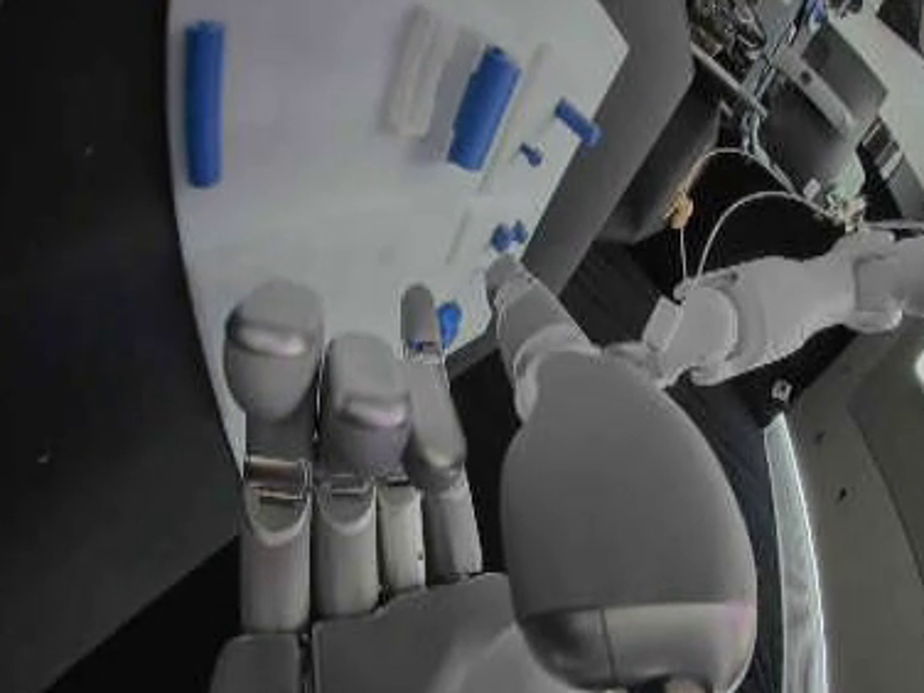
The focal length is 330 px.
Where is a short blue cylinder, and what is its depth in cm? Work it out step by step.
Location: (490, 87)
Endpoints: (458, 165), (505, 52)
Apparent size = √((505 − 458)² + (165 − 52)²) = 122 px
Real size ≈ 6.1 cm
Distance from the camera = focal length × real size / apparent size = 330 × 6.1 / 122 = 16.5 cm
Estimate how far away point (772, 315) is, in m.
0.289
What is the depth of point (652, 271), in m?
2.602
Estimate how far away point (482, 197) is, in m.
0.276
